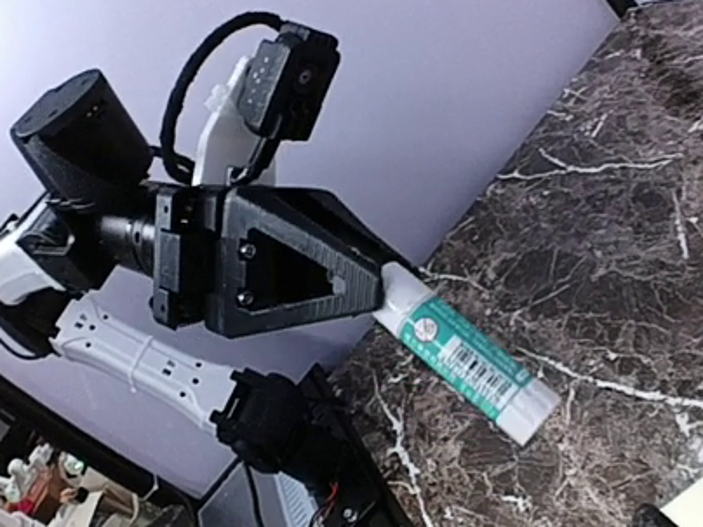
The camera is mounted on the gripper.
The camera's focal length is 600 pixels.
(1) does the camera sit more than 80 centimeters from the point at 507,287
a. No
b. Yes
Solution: a
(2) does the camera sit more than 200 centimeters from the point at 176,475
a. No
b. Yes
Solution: a
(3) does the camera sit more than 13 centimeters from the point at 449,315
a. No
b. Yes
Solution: b
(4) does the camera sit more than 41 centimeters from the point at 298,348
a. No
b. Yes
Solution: b
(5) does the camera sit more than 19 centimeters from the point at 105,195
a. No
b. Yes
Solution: b
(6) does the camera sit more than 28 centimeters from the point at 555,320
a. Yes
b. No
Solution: a
